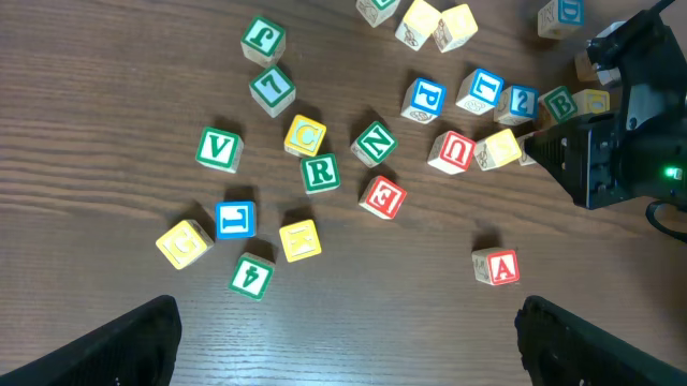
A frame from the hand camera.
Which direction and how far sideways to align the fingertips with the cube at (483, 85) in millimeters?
134mm right.
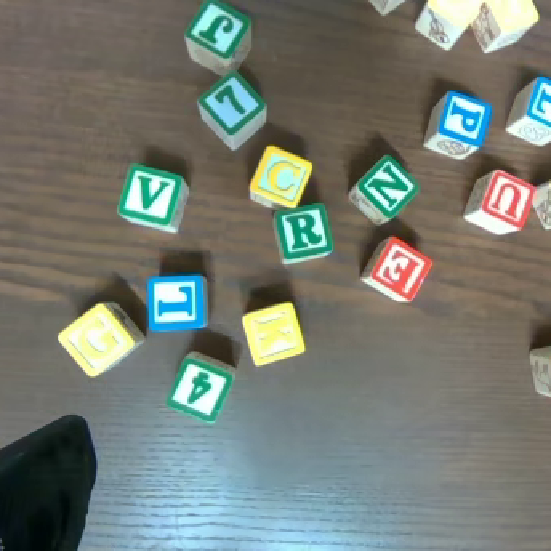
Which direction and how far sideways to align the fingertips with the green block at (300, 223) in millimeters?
24mm left.
